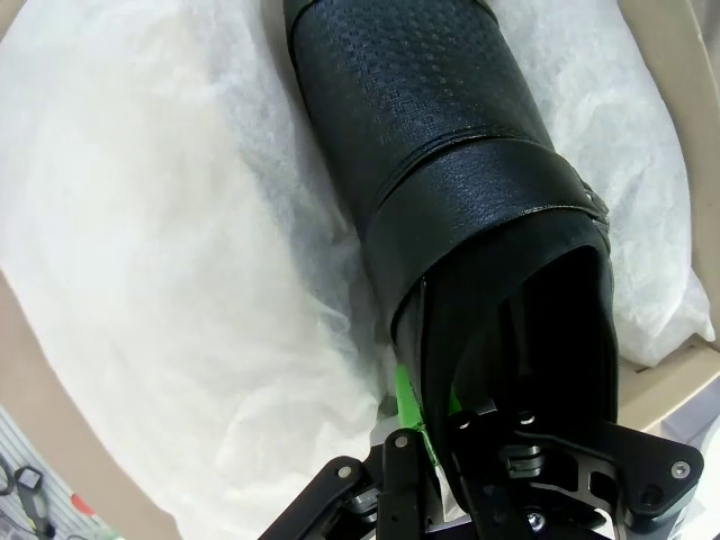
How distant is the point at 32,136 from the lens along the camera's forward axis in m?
0.164

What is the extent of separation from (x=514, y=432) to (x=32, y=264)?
0.276 meters

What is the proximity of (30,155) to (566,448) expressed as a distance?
0.933ft

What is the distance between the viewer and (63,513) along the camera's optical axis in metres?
0.325

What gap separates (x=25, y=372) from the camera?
0.256m

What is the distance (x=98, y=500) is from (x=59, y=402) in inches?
4.97

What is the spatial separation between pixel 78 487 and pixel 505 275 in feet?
1.451

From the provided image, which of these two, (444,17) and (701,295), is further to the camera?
(701,295)

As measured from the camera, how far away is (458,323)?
9.4 centimetres

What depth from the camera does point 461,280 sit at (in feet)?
0.300

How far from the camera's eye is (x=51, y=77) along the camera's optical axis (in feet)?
0.483

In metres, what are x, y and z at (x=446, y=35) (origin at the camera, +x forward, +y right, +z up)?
(0.103, 0.023, 0.076)

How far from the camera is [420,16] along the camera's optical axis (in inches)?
4.09

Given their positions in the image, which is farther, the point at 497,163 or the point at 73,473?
the point at 73,473

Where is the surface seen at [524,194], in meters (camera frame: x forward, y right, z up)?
(0.088, 0.036, 0.022)

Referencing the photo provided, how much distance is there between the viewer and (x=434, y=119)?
0.100m

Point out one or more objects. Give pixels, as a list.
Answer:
- shoe (450, 146)
